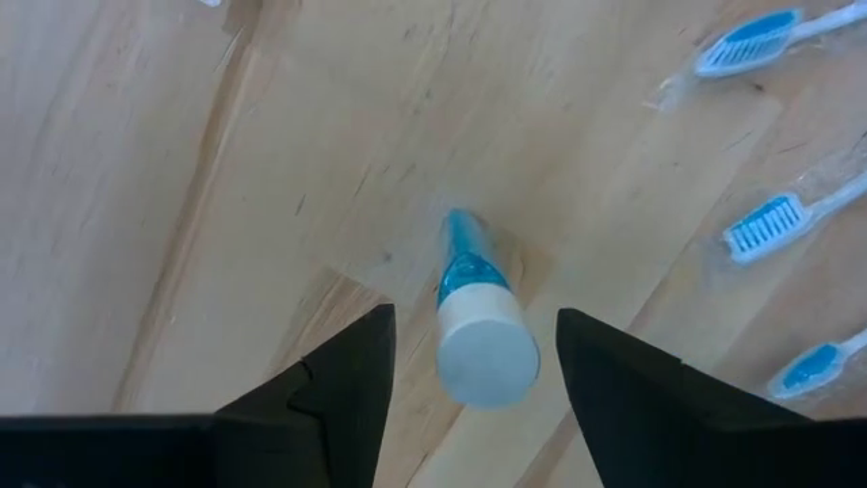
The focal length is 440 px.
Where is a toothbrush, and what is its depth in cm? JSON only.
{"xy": [780, 221], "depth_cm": 16.0}
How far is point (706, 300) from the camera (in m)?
0.17
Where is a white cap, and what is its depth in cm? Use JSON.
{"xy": [489, 351], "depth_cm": 8.1}
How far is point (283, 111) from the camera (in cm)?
14.5
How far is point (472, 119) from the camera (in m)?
0.15
